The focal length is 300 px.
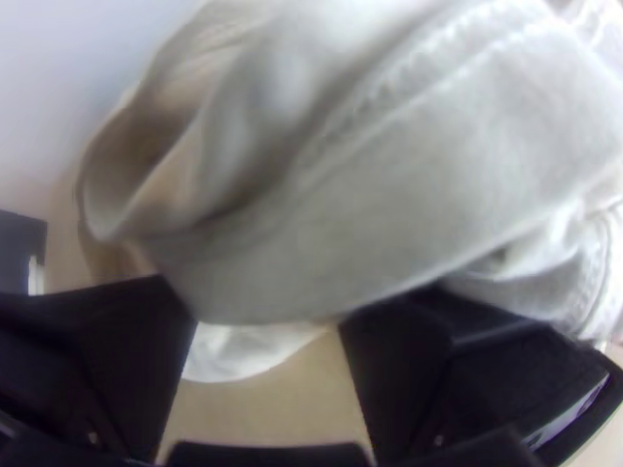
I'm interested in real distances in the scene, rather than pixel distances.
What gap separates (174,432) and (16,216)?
155.7 cm

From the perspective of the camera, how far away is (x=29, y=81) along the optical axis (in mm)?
290

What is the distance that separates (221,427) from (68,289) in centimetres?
33.4

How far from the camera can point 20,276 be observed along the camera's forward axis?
90.3 centimetres

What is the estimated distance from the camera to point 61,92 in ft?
1.138

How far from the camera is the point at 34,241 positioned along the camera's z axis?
3.382ft

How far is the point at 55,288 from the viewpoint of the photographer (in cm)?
36.6

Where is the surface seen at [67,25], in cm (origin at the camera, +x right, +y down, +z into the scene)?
(-32.9, -28.0, 23.2)

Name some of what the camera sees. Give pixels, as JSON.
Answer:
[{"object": "t-shirt", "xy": [392, 171]}]

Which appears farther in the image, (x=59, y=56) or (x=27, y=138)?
(x=27, y=138)

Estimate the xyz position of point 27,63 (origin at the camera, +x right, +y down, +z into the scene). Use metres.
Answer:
(-0.447, -0.260, 0.254)

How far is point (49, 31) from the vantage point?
8.80 inches

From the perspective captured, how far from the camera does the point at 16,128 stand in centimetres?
38.4

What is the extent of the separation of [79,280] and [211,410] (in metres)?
0.271

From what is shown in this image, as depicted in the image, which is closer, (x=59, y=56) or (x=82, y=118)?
(x=59, y=56)

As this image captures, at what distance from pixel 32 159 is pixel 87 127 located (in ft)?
0.886

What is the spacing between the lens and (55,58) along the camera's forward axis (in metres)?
0.275
